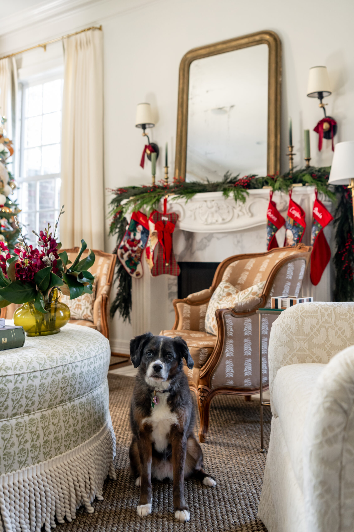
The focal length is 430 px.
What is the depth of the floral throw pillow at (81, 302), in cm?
368.6
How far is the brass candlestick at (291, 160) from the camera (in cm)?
345.3
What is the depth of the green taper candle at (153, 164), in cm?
414.1
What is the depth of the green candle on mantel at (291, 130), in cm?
345.5
